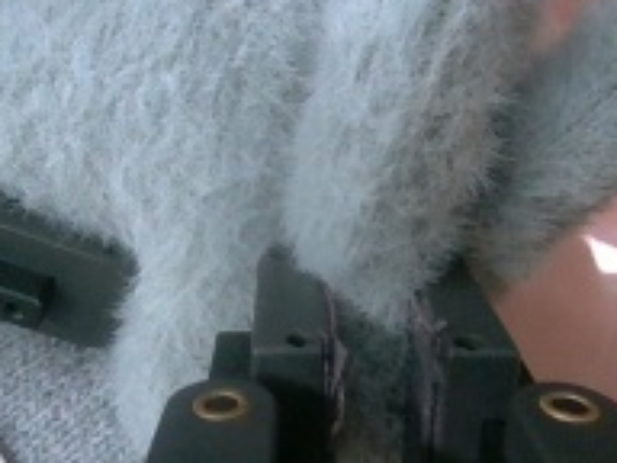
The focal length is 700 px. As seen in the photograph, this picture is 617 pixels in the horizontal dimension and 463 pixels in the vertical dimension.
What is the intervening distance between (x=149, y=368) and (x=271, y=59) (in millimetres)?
54

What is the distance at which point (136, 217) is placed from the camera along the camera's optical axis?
4.21 inches

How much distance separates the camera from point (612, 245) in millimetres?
216

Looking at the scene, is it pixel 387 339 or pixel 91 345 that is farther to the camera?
pixel 91 345

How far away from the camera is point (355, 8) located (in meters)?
0.079

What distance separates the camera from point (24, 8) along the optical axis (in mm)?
106

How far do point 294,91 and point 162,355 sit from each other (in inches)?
1.87

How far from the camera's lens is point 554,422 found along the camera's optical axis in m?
0.065

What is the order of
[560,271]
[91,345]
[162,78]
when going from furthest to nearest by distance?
[560,271] → [91,345] → [162,78]

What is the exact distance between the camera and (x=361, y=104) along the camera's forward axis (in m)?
0.079

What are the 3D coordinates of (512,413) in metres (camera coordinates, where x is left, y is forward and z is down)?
(-0.020, 0.067, 0.018)

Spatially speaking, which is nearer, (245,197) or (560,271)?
(245,197)

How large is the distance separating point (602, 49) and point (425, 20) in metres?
0.023

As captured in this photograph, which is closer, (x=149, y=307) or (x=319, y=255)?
(x=319, y=255)

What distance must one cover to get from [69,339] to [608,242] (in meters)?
0.165

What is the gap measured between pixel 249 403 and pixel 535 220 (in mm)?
48

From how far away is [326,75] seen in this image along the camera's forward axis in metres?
0.083

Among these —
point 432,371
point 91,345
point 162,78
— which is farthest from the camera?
point 91,345

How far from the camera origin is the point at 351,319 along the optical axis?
86mm

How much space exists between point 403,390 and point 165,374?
0.146 feet

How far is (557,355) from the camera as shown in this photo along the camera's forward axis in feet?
0.674

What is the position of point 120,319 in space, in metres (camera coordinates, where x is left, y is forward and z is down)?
(0.032, 0.118, 0.015)

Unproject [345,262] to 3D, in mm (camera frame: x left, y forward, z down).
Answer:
(-4, 85, 4)
